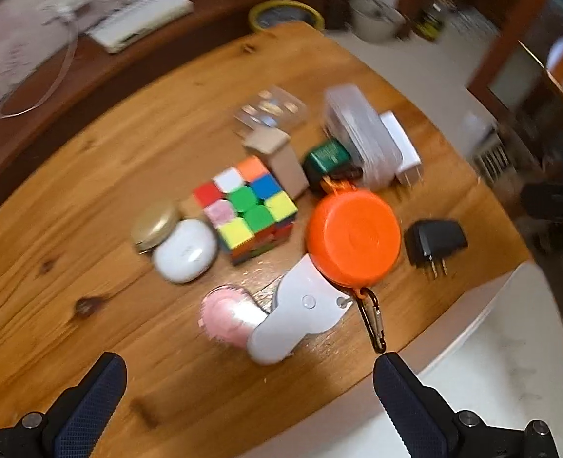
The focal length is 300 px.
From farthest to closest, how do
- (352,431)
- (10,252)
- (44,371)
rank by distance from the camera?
(10,252) → (44,371) → (352,431)

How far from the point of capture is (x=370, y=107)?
0.23m

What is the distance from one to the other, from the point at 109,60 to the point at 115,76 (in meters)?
0.06

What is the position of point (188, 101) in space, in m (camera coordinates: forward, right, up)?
(0.302, -0.099, 0.145)

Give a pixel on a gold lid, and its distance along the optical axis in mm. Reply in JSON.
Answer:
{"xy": [155, 227], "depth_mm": 218}

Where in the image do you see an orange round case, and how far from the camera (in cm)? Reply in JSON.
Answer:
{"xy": [352, 238], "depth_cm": 21.2}

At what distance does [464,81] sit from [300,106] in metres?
1.56

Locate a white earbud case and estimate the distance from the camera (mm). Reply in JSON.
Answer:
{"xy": [185, 256], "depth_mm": 222}

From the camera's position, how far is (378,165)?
0.745 feet

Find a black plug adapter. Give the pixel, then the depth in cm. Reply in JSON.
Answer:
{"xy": [434, 241], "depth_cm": 23.4}

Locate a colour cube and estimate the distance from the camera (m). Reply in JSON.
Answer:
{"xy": [246, 210], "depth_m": 0.203}

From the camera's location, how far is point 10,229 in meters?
0.24

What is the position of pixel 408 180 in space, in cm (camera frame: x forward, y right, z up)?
(26.0, 11.9, 4.7)

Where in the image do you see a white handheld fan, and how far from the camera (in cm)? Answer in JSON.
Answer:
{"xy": [295, 315], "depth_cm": 20.2}

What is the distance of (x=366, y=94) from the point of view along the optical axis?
31.7 cm

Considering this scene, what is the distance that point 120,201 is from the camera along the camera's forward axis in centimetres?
25.9

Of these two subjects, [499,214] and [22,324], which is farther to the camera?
[499,214]

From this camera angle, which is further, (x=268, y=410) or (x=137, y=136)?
(x=137, y=136)

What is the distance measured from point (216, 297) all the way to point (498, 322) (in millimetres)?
268

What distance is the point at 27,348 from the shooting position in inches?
7.99

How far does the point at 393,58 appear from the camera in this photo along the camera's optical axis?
1.25 m

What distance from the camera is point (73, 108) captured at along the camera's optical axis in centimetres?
71.7

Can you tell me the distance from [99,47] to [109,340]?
1024 mm
